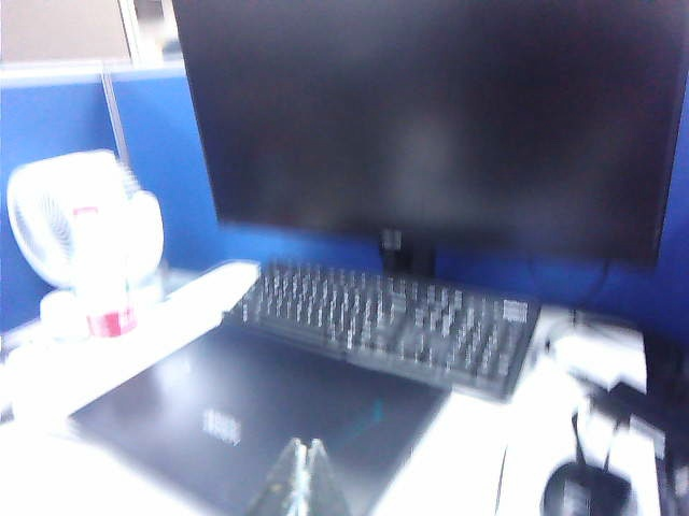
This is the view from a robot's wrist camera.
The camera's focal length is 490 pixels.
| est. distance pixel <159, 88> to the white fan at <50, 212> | 31 centimeters. |
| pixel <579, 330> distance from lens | 67 centimeters. |
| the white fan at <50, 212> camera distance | 78 centimeters. |
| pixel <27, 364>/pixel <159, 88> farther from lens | Pixel <159, 88>. |
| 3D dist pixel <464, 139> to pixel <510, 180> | 7 centimeters. |
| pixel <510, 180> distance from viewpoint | 56 centimeters. |
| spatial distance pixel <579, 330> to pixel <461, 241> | 22 centimeters. |
